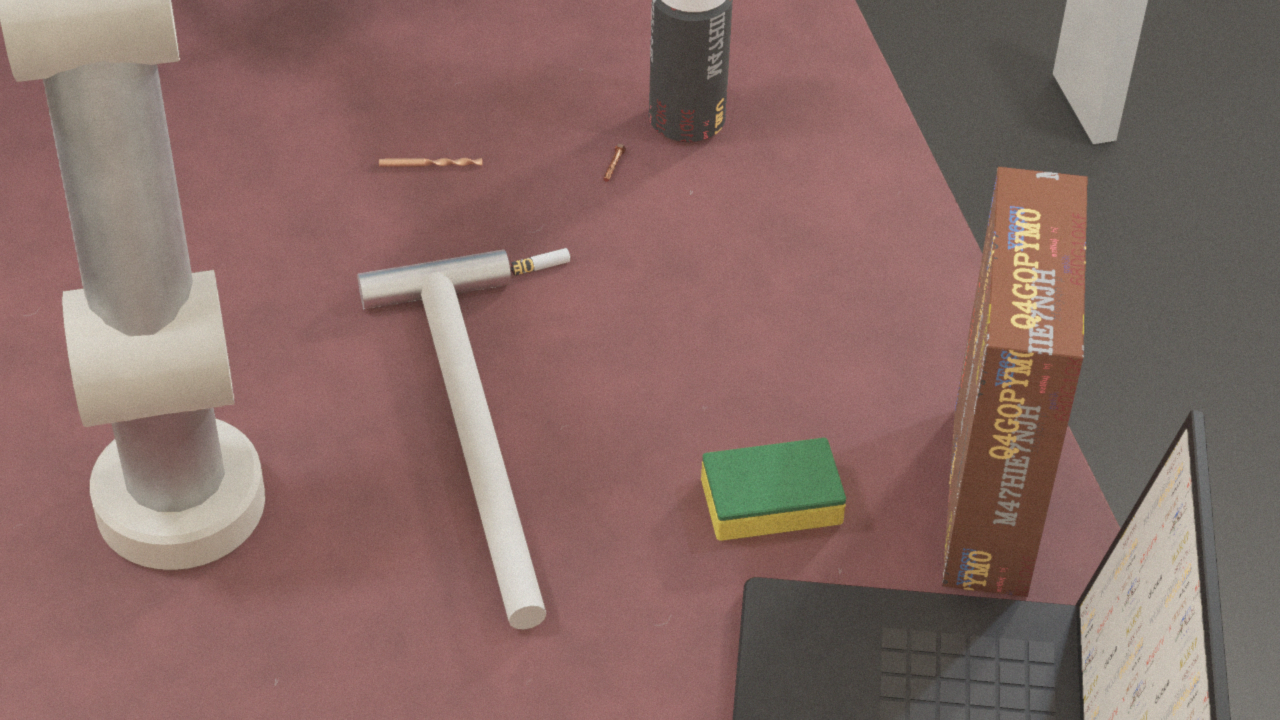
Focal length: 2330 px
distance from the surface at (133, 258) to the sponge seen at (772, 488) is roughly 0.46m
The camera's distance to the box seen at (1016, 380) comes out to 1.40m.
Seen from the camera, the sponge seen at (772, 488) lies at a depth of 1.58m.
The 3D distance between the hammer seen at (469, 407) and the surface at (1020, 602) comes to 0.40m.
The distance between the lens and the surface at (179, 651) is 1.51m.
